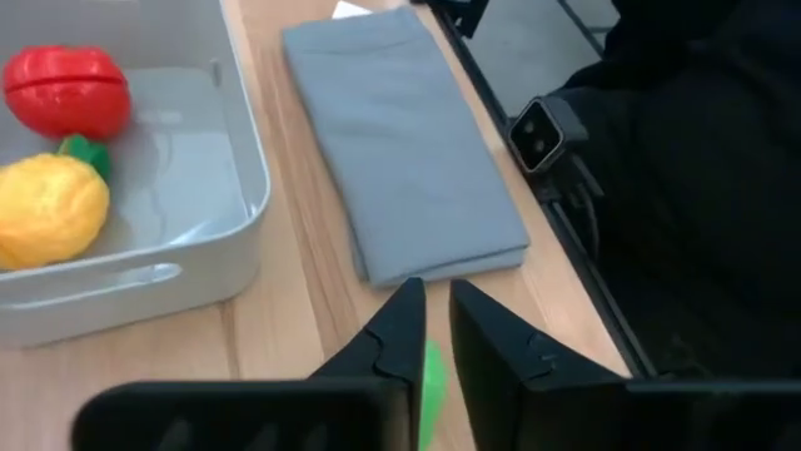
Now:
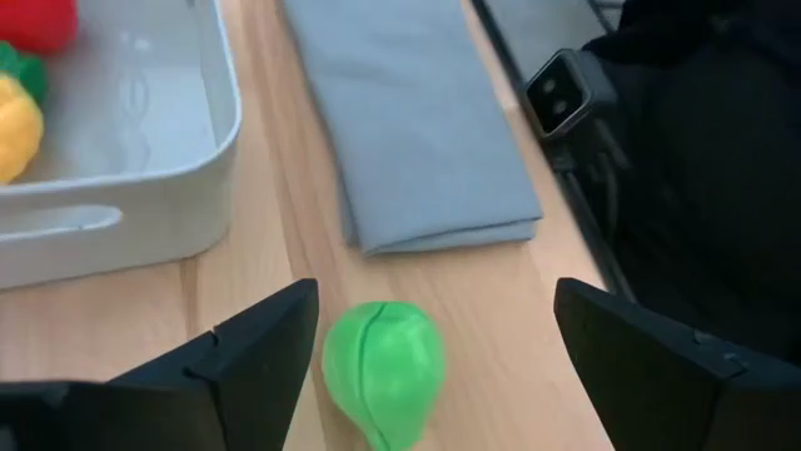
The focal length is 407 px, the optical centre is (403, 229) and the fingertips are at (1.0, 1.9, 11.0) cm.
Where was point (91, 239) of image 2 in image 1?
[158, 289]
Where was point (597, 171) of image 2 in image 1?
[577, 199]
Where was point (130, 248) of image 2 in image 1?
[184, 295]
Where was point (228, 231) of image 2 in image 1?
[258, 273]
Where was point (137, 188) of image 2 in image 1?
[195, 248]
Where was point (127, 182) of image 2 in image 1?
[188, 244]
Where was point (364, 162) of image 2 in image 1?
[370, 208]
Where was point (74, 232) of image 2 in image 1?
[145, 285]
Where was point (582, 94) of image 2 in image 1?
[558, 134]
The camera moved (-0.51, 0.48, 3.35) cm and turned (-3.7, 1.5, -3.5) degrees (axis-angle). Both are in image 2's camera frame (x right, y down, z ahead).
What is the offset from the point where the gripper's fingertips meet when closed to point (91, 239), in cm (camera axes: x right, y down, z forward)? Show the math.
Same point in image 1: (158, 289)
Lens distortion: small
Corrected for the turn = (158, 289) rotated by (3.7, -1.5, 3.5) degrees = (142, 248)
Shift in x = 142 - 91 = 51 px
Pixels from centre = 142 - 403 = -261 px
Depth = (focal length × move right - pixels from centre × move ahead) / shift = (407 × (-0.51) - (-261) × 3.35) / 51 = (-207.57 - (-874.35)) / 51 = 666.78 / 51 = 13.1 cm
Right of the camera ≈ -10.2 cm
Down from the camera ≈ 0.3 cm
From the fingertips = (right, down, depth) - fingertips = (-10.2, 0.3, 13.1) - (1.0, 1.9, 11.0) = (-11.2, -1.6, 2.1) cm
Would the fingertips close on that exact spot? no
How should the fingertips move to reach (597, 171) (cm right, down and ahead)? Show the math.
Same point in image 1: (577, 199)
Lens distortion: small
Corrected for the turn = (577, 199) rotated by (3.7, -1.5, 3.5) degrees = (568, 183)
Shift in x = 568 - 597 = -29 px
Pixels from centre = 568 - 403 = 165 px
Depth = (focal length × move right - pixels from centre × move ahead) / shift = (407 × (-0.51) - 165 × 3.35) / (-29) = (-207.57 - 552.75) / (-29) = -760.32 / (-29) = 26.2 cm
Right of the camera = (x - centre x) × depth / focal length = (597 - 403) × 26.2 / 407 = 12.5 cm
Down from the camera = (y - centre y) × depth / focal length = (171 - 229) × 26.2 / 407 = -3.7 cm
From the fingertips = (right, down, depth) - fingertips = (12.5, -3.7, 26.2) - (1.0, 1.9, 11.0) = (11.5, -5.6, 15.2) cm
Would the fingertips close on that exact spot? no
